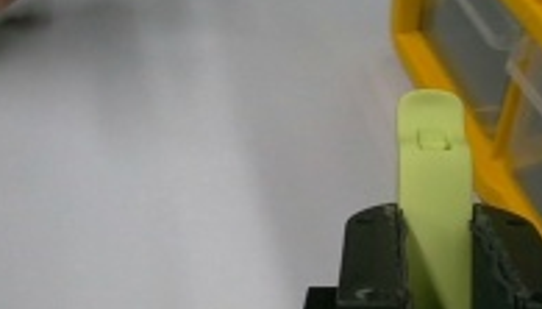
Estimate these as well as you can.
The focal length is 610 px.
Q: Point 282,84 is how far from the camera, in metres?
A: 0.409 m
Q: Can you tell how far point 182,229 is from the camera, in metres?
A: 0.331 m
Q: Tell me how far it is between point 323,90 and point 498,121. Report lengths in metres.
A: 0.130 m
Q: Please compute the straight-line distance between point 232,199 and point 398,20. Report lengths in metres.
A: 0.161 m
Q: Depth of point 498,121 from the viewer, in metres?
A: 0.307 m
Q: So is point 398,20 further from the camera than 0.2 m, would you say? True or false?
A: true
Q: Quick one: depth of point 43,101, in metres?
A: 0.413 m
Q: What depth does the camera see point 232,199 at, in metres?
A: 0.343 m
